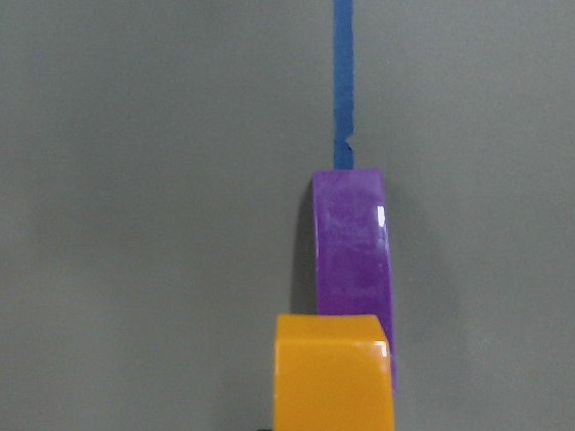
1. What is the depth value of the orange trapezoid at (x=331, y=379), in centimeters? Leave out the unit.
12.9
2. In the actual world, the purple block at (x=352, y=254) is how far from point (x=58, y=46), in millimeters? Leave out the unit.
183
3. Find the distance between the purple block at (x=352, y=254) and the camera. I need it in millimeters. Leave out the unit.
195
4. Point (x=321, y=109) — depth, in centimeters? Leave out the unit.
23.2
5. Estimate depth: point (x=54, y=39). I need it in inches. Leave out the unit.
9.5
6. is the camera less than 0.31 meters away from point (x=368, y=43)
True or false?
True.
